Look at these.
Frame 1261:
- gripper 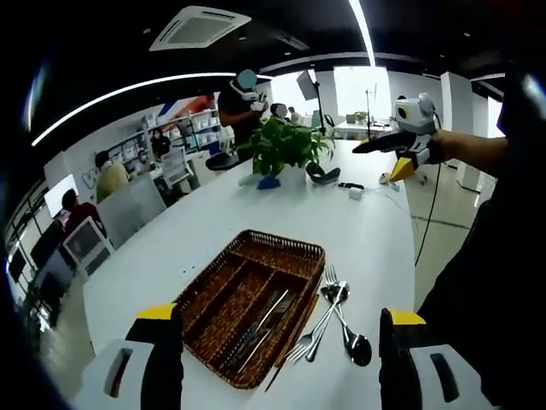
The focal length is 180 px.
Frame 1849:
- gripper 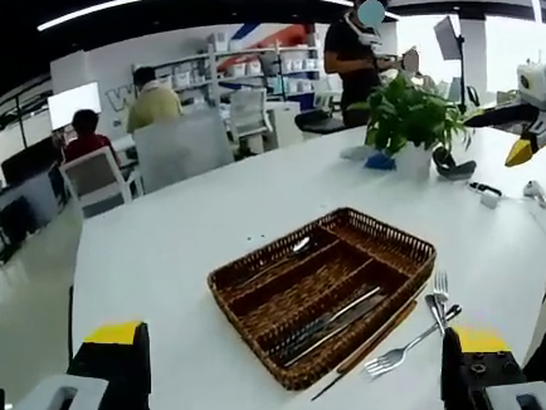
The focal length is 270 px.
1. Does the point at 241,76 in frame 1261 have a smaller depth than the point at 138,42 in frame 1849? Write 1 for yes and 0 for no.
1
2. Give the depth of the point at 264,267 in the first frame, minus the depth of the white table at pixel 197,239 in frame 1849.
-246 millimeters
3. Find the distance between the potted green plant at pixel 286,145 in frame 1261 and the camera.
around 663 millimeters
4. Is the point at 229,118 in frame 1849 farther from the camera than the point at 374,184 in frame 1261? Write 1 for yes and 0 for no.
1
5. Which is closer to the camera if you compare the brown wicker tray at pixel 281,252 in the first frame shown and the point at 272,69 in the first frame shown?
the brown wicker tray at pixel 281,252 in the first frame shown
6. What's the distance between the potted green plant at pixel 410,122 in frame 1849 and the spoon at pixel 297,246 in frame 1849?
around 514 millimeters
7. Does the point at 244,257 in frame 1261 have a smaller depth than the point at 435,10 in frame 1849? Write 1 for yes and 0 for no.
1
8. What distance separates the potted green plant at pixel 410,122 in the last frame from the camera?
around 690 millimeters
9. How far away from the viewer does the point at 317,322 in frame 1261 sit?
around 312 millimeters
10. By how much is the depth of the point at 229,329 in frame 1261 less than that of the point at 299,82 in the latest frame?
4895 millimeters
